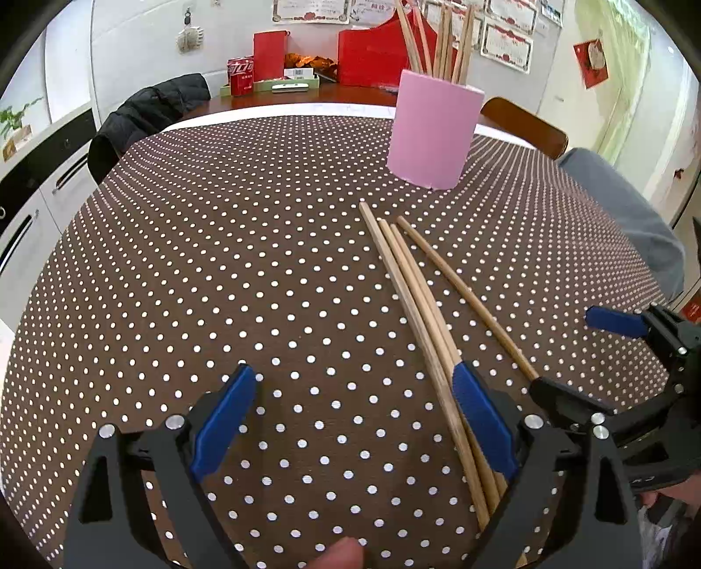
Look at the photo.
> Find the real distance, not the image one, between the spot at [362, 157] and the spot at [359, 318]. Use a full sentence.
The Euclidean distance from the spot at [362, 157] to the spot at [359, 318] measures 0.205 meters.
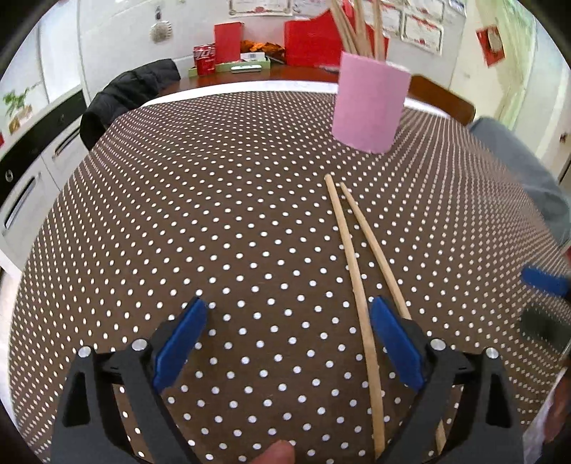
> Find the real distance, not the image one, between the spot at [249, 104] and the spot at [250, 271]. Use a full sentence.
The Euclidean distance from the spot at [249, 104] to the spot at [250, 271] measures 0.291 meters.
